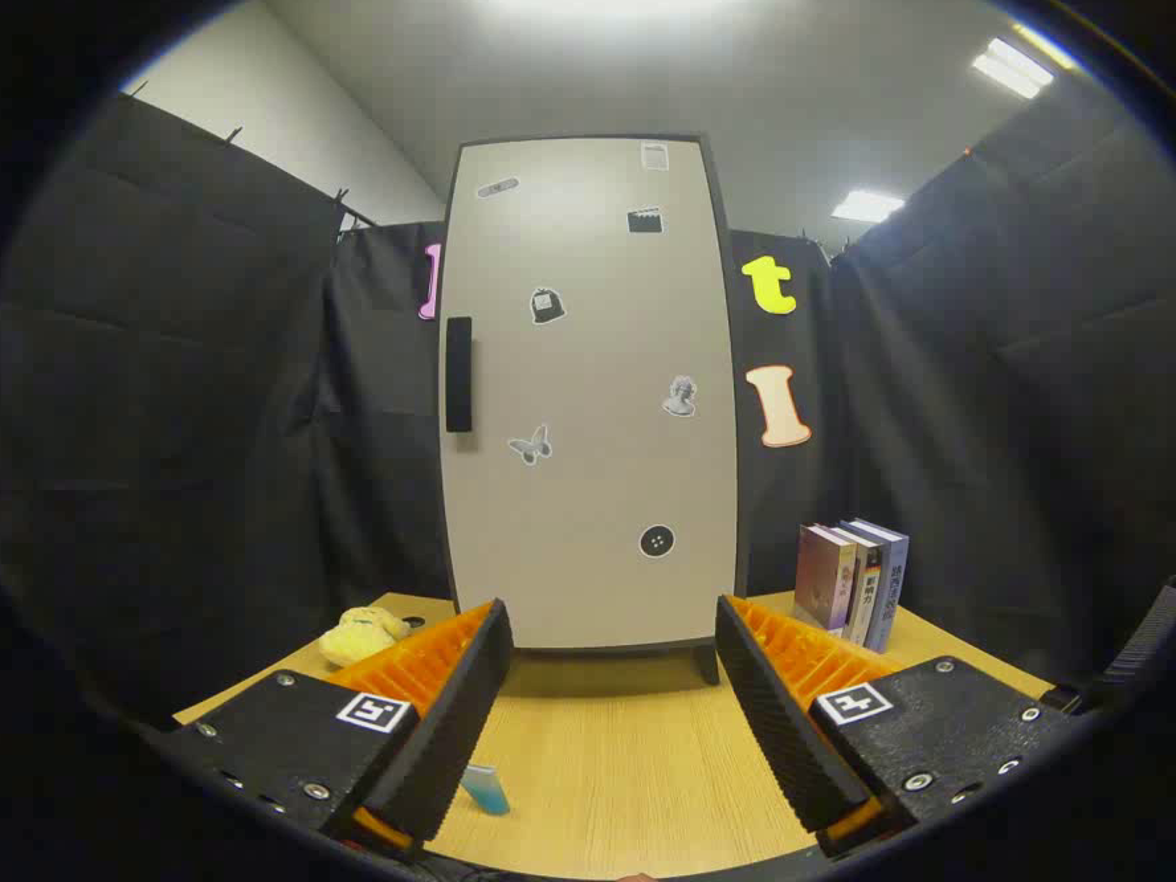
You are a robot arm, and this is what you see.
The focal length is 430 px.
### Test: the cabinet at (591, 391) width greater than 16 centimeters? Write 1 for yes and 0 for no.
1

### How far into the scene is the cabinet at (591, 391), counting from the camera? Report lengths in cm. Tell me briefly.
About 50.3 centimeters from the camera.

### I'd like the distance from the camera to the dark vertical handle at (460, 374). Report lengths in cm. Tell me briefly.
Roughly 48.9 centimeters from the viewpoint.

